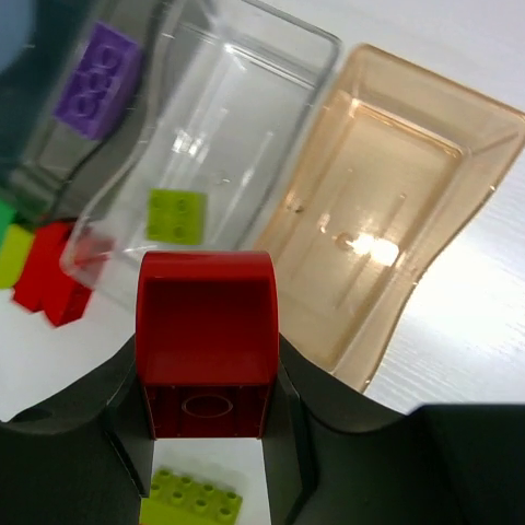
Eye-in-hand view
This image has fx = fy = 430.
The estimated width of the purple brick @ (96, 86) is 4 cm.
The true width of the yellow-green brick @ (176, 217) is 3 cm.
The object referred to as the purple brick @ (96, 86) is roughly 6 cm long.
The distance from the purple brick @ (96, 86) to the yellow-green brick @ (176, 217) is 9 cm.
In this photo, of the purple brick @ (96, 86) and the red brick @ (207, 317), the more distant one is the purple brick.
